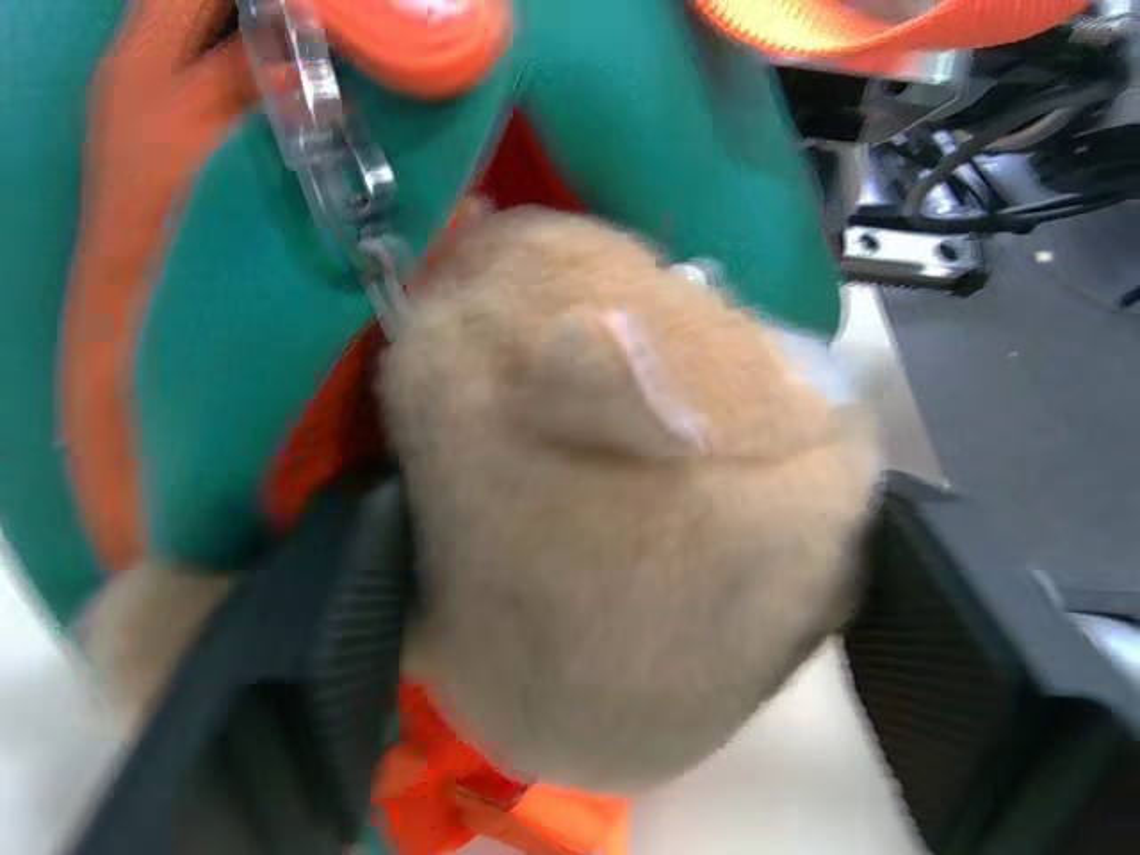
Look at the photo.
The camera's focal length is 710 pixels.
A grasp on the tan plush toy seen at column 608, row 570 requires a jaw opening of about 5.6 centimetres.
